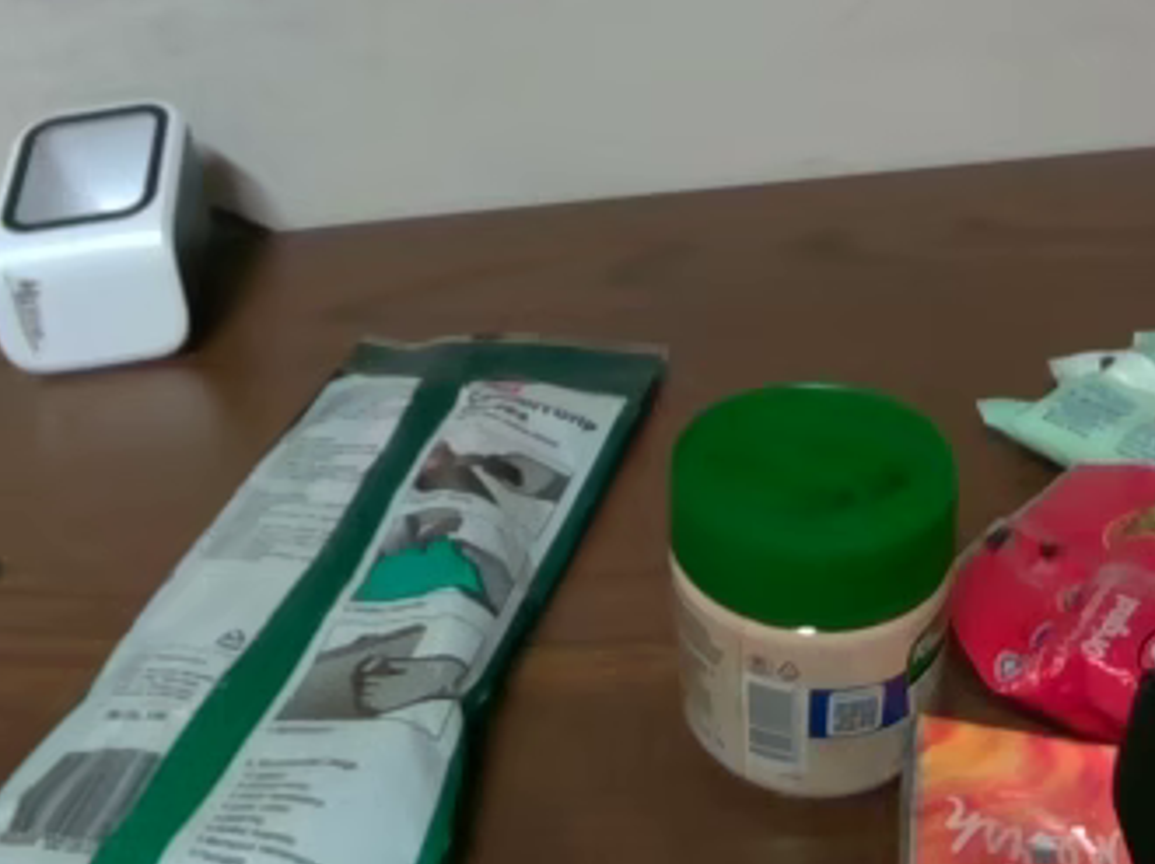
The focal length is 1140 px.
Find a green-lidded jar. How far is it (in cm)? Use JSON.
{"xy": [813, 477], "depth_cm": 25.5}
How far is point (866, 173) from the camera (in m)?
0.61
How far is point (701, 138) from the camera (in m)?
0.61
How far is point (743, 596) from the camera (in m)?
0.25
